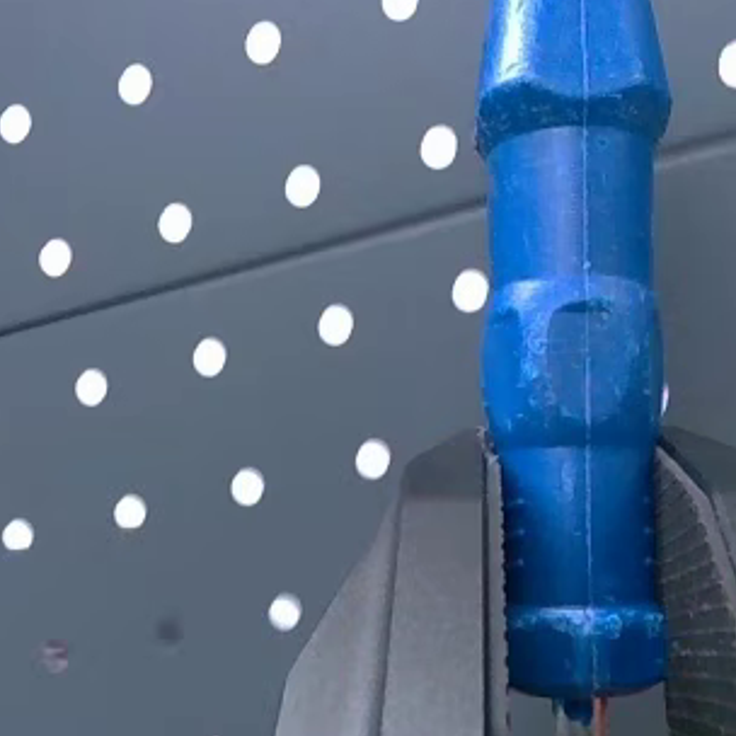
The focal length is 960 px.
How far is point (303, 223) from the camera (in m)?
0.156
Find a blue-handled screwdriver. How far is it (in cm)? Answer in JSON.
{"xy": [572, 88], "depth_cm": 9.1}
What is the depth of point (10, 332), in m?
0.166
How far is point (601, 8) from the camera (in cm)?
9.4
